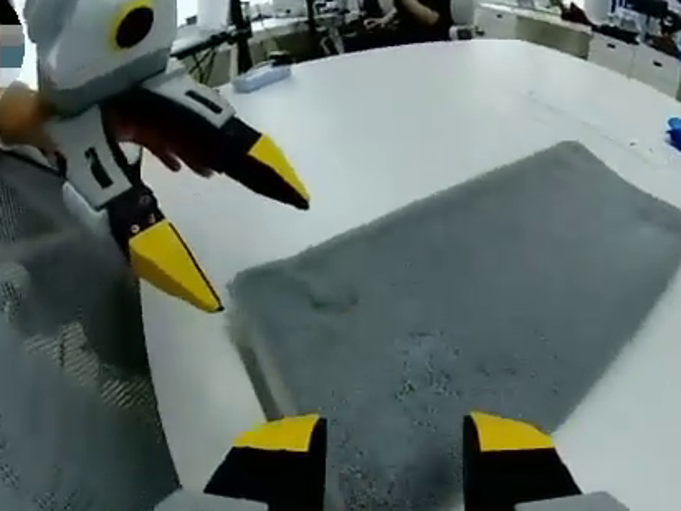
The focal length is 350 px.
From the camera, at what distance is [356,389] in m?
0.170

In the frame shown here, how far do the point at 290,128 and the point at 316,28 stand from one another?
1897mm

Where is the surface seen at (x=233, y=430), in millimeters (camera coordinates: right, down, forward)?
(-59, 92, 163)

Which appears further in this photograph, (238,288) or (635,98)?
(635,98)

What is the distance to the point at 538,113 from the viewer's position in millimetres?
414

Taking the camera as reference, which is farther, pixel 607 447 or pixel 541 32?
pixel 541 32

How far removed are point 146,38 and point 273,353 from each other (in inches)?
7.36

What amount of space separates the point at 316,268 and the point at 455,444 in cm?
14.2

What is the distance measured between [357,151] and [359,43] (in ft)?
7.131

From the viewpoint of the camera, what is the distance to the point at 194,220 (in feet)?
1.010

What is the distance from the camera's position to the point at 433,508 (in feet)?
0.396

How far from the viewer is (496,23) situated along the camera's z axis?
2540 mm

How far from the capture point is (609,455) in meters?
0.115

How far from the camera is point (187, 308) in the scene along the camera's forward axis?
0.758 ft

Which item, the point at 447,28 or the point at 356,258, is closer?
the point at 356,258

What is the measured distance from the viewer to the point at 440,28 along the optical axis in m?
1.813

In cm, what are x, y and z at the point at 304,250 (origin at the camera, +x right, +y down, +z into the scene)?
(-2.6, -0.4, 25.3)
